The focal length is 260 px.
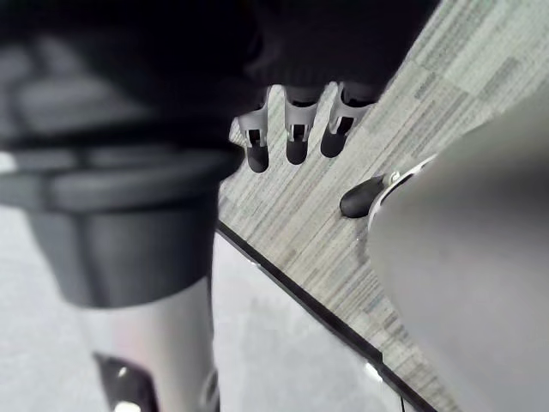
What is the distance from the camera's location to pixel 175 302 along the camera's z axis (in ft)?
0.201

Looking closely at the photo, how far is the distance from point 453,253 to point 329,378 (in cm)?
48.0

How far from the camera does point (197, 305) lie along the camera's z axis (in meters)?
0.070

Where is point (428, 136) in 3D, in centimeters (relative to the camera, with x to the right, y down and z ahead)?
(33.7, -16.6, 54.0)

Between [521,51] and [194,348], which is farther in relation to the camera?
[521,51]

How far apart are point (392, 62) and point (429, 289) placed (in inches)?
3.67

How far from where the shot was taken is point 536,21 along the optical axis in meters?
0.455

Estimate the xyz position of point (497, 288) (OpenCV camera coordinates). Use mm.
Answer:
(76, 24, 85)

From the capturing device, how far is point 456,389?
0.369 feet

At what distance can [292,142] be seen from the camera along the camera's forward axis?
18.0 cm

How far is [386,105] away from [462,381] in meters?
0.580

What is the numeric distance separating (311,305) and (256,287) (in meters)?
0.157

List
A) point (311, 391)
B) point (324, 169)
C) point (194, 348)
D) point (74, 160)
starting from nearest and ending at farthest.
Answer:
1. point (74, 160)
2. point (194, 348)
3. point (311, 391)
4. point (324, 169)

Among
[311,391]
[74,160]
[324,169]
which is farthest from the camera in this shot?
[324,169]

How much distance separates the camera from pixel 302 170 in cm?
64.9

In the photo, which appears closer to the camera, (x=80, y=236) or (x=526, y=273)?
(x=80, y=236)

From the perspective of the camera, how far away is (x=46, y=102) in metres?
0.039

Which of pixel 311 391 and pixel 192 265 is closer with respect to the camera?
pixel 192 265

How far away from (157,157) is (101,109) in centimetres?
1.1

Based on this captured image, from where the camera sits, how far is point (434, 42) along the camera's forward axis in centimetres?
52.1

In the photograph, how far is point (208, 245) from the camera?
6.7 centimetres

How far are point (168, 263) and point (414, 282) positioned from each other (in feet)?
0.377

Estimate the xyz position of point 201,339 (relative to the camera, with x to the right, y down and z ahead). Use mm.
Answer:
(-19, 36, 76)
